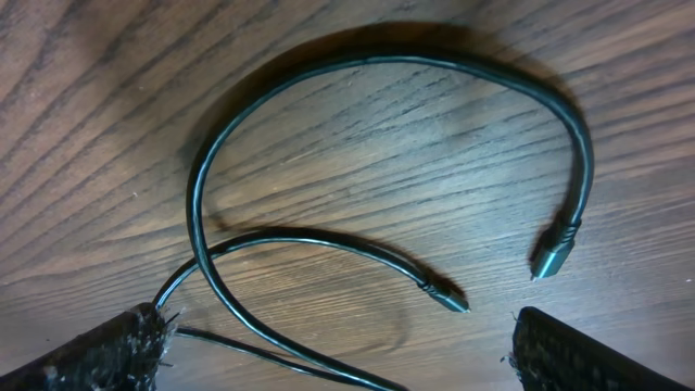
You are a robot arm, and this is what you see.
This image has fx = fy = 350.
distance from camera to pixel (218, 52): 8.8 cm
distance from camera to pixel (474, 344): 23.3 cm
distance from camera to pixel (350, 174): 11.8 cm
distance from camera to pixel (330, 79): 9.3 cm
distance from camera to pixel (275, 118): 10.3 cm
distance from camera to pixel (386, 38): 8.4 cm
